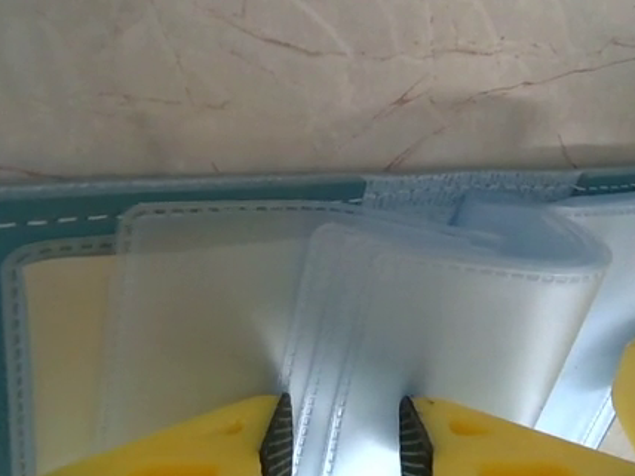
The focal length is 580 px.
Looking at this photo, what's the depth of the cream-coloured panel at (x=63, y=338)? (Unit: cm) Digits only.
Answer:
7.3
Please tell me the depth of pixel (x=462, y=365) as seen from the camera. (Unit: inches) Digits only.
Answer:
3.6
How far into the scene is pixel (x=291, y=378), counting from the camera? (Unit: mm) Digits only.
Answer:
90
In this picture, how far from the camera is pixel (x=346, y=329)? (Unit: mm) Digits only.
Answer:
86
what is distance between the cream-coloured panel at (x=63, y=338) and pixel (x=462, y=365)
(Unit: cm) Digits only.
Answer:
5.8
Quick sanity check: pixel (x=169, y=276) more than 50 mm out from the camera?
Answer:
Yes
